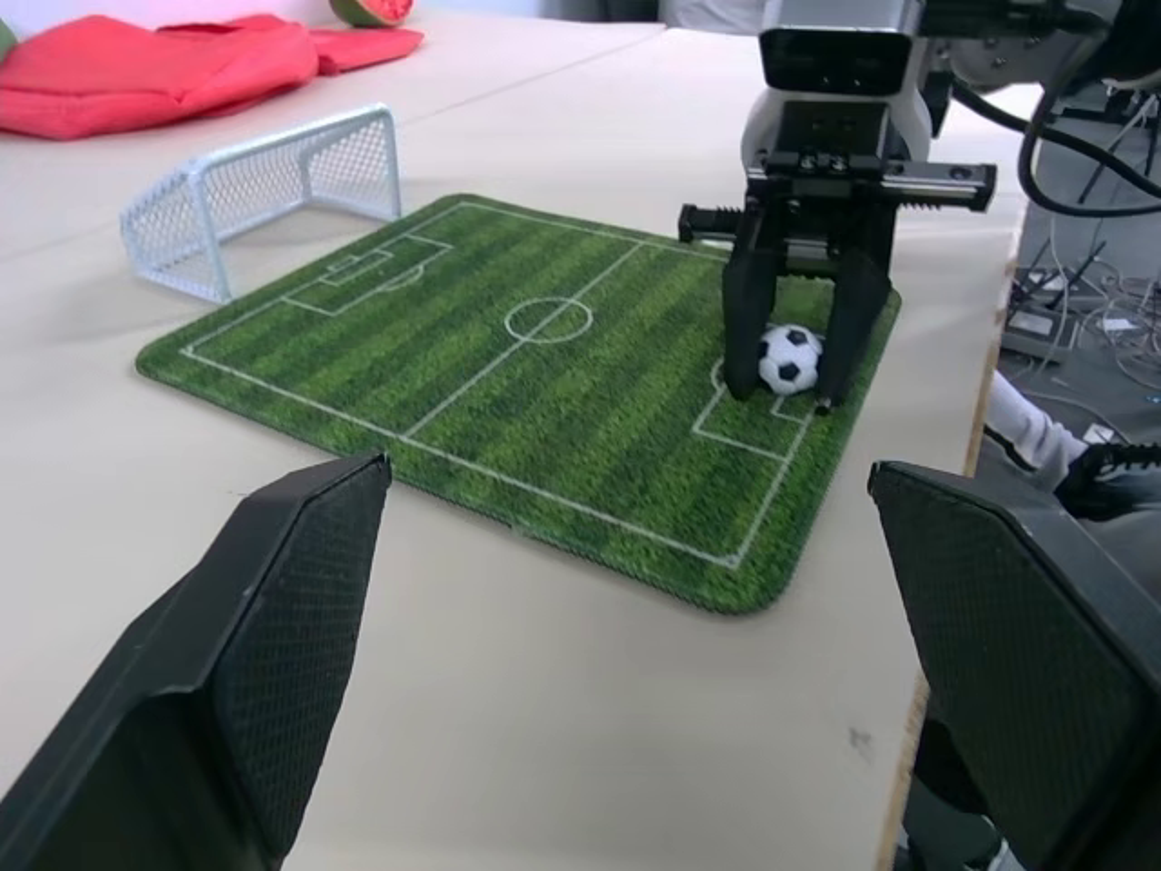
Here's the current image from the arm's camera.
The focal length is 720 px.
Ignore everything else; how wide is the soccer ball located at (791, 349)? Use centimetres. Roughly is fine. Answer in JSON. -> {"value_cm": 2}
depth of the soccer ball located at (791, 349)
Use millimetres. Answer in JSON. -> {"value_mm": 220}
